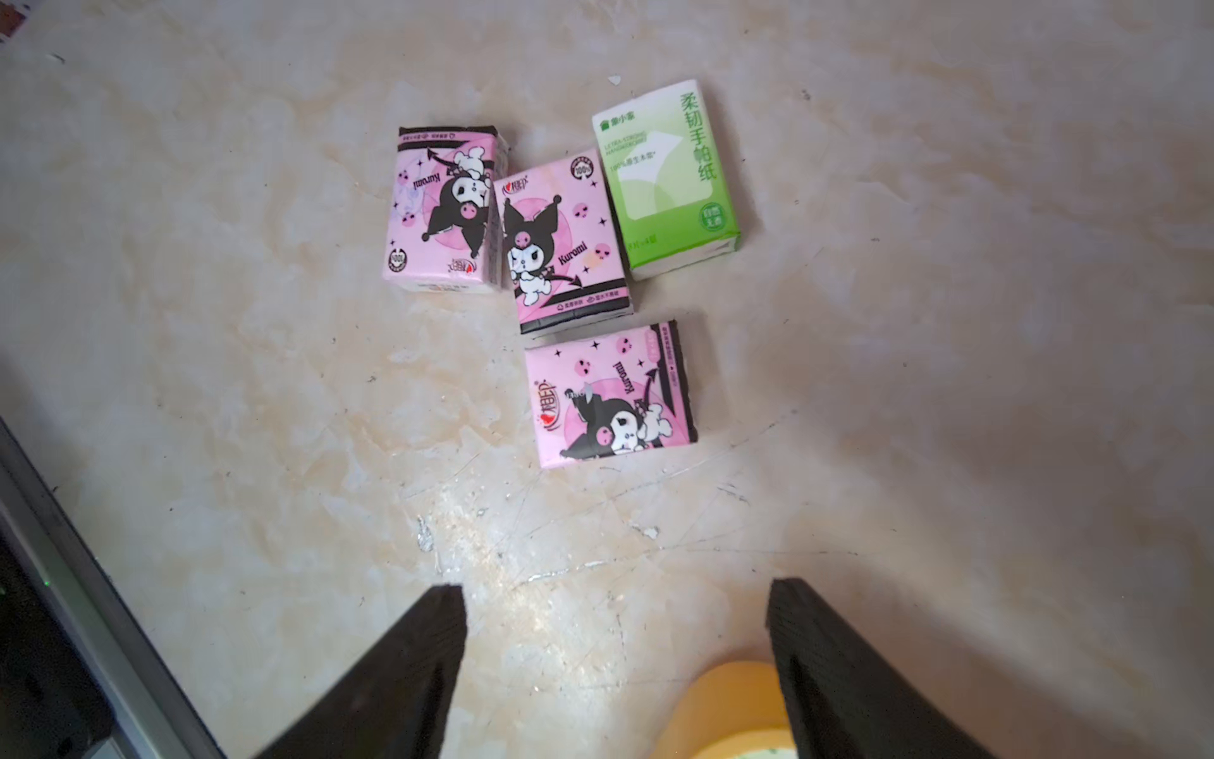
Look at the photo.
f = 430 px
Q1. Width of the pink tissue pack @ [444, 238] greater than 4 centimetres?
A1. Yes

Q2. Depth to the green-and-white pack @ [655, 133], please. Round it.
A2. From where the picture was taken, the green-and-white pack @ [655, 133] is about 20 centimetres away.

Q3. From where this photo was taken, how far away is the pink tissue pack @ [444, 238]? Round it.
A3. The pink tissue pack @ [444, 238] appears at a camera distance of 21 centimetres.

